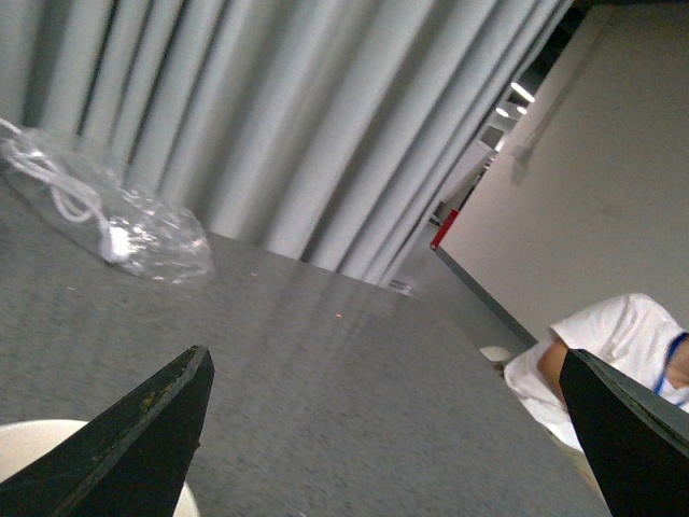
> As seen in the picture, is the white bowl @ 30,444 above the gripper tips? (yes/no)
no
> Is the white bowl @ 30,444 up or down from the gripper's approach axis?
down
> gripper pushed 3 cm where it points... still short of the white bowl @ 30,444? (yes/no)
yes
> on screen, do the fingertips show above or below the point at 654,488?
above
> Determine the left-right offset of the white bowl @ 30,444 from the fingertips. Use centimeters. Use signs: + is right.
-15.1
